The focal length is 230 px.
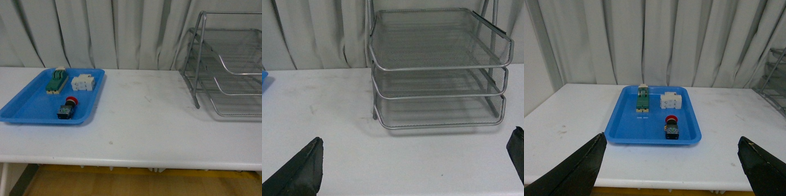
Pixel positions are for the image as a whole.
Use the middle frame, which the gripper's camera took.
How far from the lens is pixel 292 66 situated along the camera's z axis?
0.719m

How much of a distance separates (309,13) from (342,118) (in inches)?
12.82

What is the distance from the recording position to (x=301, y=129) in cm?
50.2

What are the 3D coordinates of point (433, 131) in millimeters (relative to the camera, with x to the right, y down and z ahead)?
(87, 73, 492)

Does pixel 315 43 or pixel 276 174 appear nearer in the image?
pixel 276 174

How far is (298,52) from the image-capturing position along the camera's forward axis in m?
0.684

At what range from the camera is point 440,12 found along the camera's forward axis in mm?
651

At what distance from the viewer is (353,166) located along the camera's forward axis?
16.45 inches

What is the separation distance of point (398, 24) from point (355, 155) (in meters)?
0.410

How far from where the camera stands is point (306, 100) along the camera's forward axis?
0.590 metres

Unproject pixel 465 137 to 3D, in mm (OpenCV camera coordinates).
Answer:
(150, 82, 476)

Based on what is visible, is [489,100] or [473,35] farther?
[473,35]

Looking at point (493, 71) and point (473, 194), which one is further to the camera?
point (493, 71)

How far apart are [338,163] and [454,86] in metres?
0.364

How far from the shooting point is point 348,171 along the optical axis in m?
0.409

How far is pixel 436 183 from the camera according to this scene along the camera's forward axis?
1.273 feet

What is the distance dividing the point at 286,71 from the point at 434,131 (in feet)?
1.688

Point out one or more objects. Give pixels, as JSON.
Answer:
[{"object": "rack", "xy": [439, 62]}]
